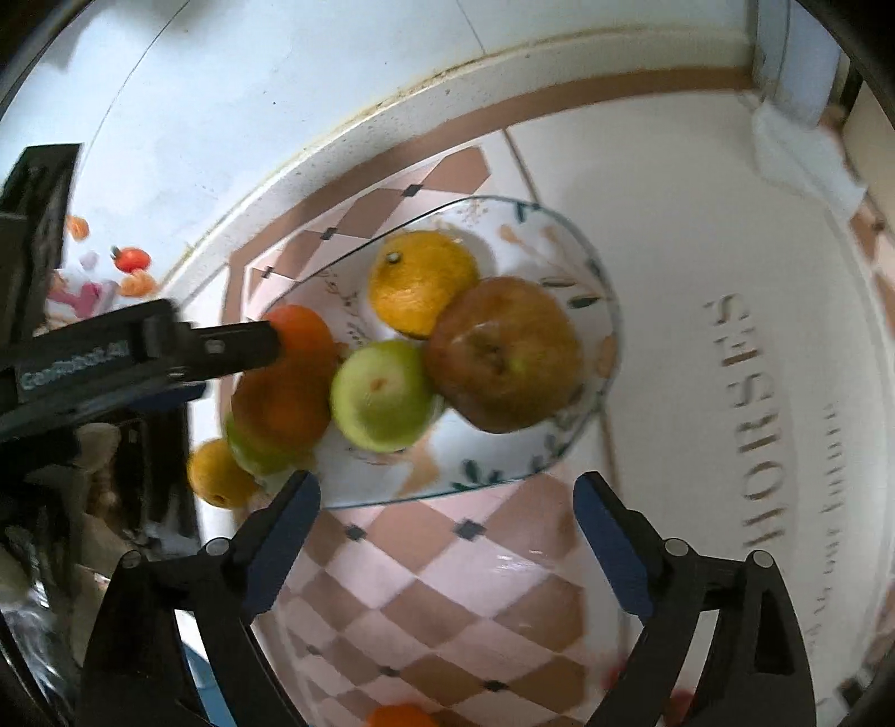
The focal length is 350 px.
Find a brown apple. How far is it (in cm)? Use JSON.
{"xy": [502, 354], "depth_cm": 12.1}
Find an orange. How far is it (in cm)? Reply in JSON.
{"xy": [420, 271], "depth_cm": 15.0}
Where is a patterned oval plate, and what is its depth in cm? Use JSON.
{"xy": [526, 241], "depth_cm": 17.5}
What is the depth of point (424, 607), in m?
0.19
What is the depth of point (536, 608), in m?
0.16
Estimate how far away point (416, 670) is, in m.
0.18
